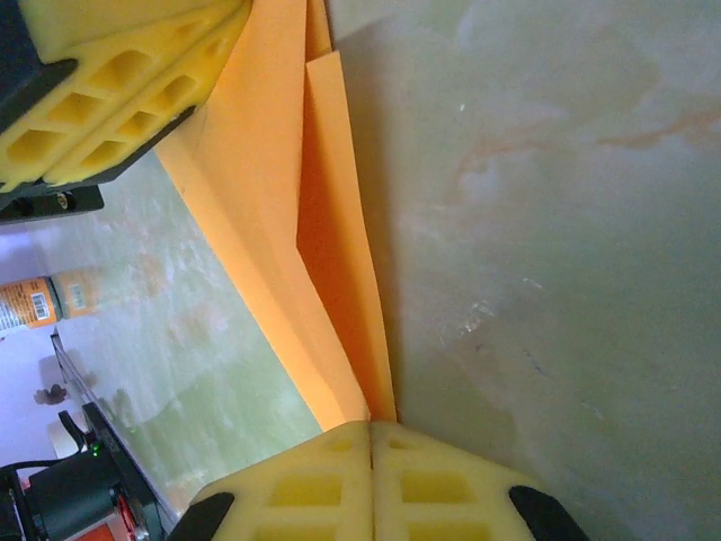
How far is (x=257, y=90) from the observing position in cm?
9.1

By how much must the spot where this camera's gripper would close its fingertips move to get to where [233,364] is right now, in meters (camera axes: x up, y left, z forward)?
(0.005, 0.045, 0.053)

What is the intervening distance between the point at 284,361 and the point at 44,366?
0.688 m

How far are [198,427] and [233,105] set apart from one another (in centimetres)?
15.1

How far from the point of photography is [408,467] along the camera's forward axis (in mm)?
71

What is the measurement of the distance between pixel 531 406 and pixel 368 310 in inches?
1.32

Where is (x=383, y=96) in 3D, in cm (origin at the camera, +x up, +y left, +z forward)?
(2.8, -0.3, 7.1)

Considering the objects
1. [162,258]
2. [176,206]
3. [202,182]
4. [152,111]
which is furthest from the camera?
[162,258]

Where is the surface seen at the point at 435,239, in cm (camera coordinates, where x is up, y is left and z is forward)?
(0.5, -1.1, 7.0)

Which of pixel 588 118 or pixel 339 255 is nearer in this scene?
pixel 588 118

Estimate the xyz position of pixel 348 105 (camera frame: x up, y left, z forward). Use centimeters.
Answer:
(2.9, 0.3, 7.7)

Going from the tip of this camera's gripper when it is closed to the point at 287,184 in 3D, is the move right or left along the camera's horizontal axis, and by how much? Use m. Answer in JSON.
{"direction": "left", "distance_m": 0.018}

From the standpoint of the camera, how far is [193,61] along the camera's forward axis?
8.8 centimetres

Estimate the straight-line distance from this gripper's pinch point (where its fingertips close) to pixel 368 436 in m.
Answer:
0.012

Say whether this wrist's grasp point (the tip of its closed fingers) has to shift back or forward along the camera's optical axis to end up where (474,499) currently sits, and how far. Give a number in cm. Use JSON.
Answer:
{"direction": "back", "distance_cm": 3.0}

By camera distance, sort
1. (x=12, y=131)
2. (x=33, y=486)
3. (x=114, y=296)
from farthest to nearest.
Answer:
(x=33, y=486) > (x=114, y=296) > (x=12, y=131)

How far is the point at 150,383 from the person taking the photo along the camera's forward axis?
243 mm

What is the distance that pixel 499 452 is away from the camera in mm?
72

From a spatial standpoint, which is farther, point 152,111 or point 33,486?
point 33,486

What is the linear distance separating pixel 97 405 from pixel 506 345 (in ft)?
1.623

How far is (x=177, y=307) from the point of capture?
6.84 inches

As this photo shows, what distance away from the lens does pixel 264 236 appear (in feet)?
0.351

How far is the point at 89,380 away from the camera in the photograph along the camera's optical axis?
44.3cm

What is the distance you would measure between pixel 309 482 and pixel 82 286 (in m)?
0.328

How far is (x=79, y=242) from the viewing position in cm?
29.2

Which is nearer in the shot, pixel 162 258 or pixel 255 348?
pixel 255 348

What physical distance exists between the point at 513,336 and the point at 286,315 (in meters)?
0.061
